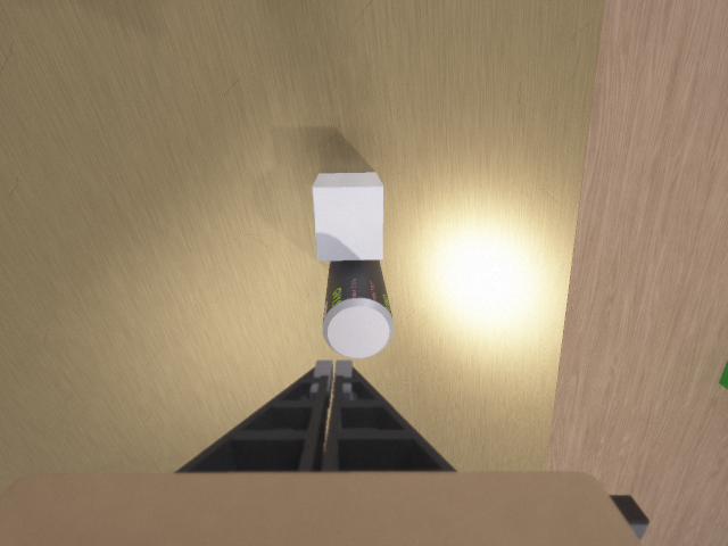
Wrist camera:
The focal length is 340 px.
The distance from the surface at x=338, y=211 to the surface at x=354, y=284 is 6 centimeters.
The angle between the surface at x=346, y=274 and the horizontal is 90°.
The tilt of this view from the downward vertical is 25°.
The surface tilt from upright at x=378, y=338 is 90°.
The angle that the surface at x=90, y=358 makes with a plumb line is 90°.
